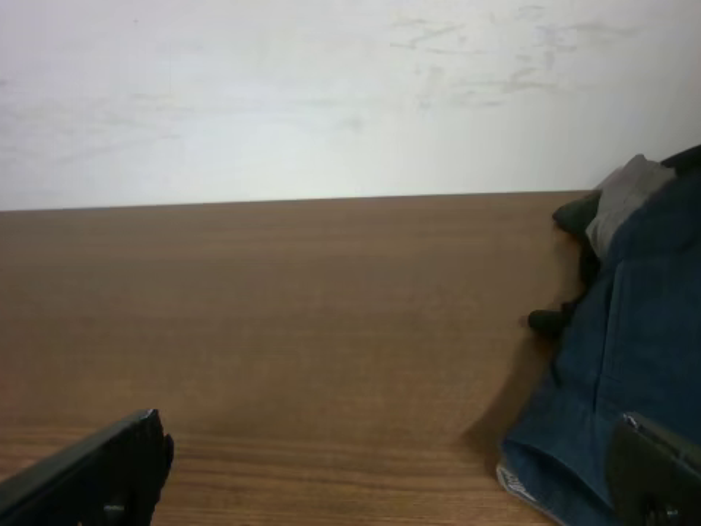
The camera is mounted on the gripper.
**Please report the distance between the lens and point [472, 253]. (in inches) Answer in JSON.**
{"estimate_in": 19.1}

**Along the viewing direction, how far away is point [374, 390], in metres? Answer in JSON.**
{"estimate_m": 0.337}

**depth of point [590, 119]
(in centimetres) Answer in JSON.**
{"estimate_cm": 54.2}

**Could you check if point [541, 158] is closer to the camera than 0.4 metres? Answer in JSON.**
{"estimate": false}

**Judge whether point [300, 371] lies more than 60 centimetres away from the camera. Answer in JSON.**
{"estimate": false}

